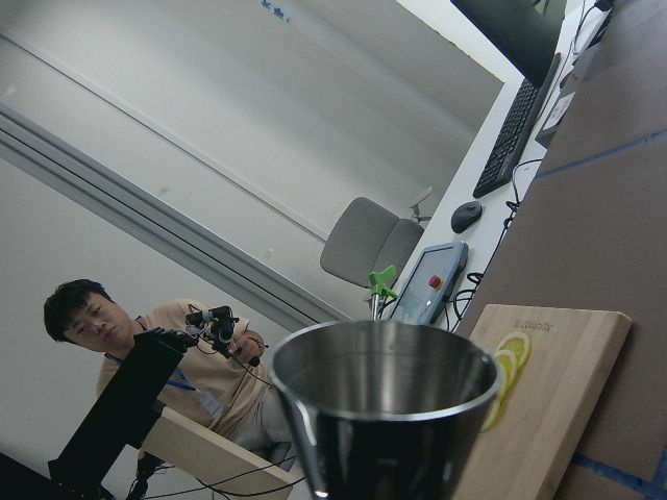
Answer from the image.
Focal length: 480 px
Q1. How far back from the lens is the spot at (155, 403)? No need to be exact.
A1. I'd estimate 1.2 m.

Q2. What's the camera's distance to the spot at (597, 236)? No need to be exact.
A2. It's 0.6 m away.

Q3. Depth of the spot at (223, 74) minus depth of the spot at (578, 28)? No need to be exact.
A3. by 1.4 m

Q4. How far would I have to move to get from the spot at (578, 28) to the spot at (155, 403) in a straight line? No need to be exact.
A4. The distance is about 1.5 m.

